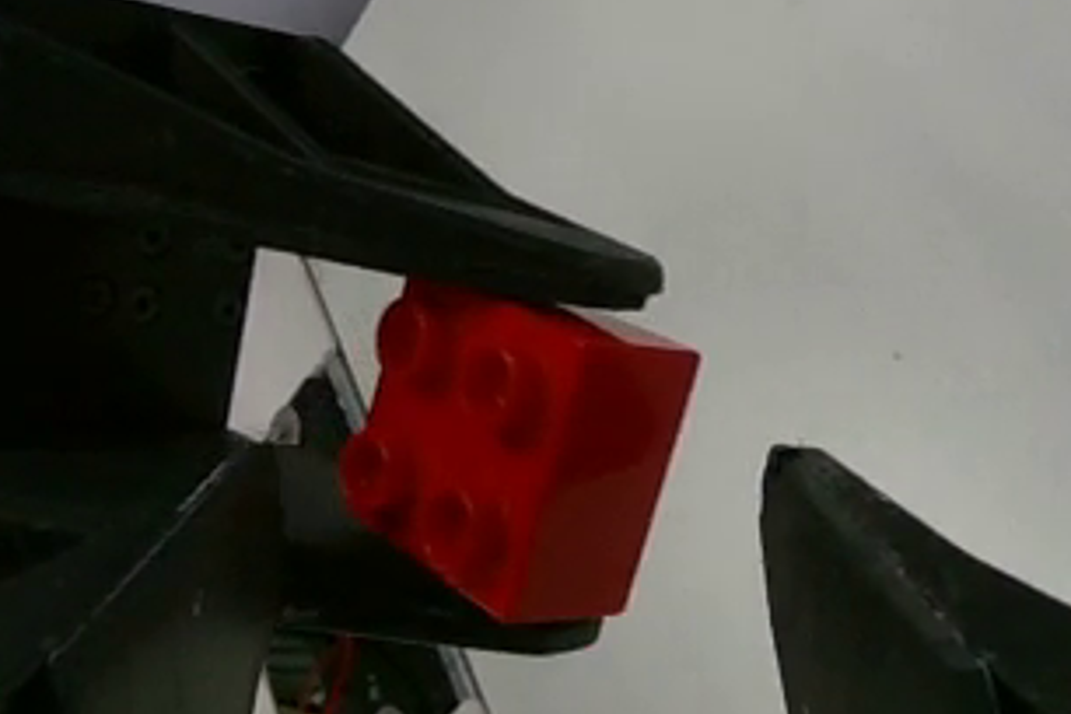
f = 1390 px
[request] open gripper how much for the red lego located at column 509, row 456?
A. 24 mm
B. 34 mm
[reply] B.
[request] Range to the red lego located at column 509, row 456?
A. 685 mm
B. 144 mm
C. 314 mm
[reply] B.
